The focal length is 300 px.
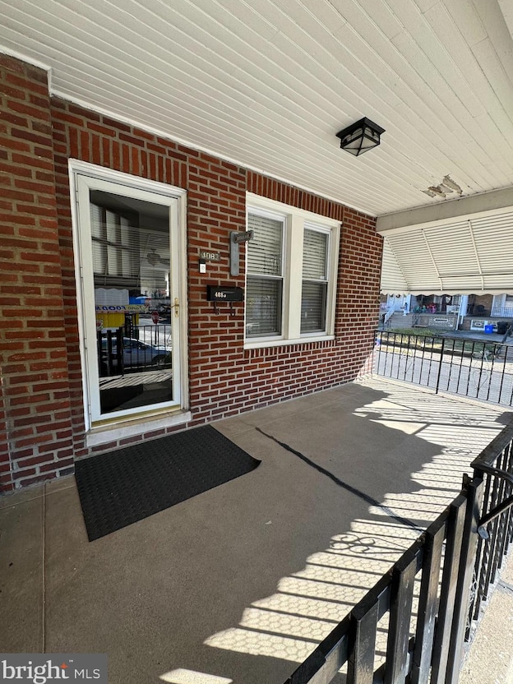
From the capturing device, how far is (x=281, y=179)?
3.64m

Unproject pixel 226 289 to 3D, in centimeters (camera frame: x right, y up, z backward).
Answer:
(-32, 56, -319)

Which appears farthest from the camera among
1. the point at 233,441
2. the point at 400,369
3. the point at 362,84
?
the point at 400,369

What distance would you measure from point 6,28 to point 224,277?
2.19 meters

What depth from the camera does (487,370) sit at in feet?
25.2

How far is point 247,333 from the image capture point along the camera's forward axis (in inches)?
150

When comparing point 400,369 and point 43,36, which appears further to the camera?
point 400,369

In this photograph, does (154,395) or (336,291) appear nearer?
(154,395)

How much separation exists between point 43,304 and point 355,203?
4239 millimetres

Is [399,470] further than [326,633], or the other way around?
[399,470]

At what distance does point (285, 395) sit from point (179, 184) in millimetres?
2834

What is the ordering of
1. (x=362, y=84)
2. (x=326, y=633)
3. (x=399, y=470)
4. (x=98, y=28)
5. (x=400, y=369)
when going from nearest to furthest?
(x=326, y=633) < (x=98, y=28) < (x=362, y=84) < (x=399, y=470) < (x=400, y=369)

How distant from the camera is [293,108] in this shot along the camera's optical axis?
234 cm

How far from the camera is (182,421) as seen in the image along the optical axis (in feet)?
10.2

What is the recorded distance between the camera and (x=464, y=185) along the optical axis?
368cm

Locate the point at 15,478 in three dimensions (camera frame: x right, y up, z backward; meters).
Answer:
(-1.72, -0.97, -2.13)

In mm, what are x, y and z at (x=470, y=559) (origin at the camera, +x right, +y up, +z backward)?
(804, -816, -1123)

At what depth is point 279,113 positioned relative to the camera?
95.0 inches

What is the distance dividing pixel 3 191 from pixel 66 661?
254 centimetres

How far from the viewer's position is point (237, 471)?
242 centimetres

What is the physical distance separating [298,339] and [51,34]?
11.7ft

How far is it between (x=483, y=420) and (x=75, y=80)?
5.11 m

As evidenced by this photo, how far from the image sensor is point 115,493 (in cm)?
213
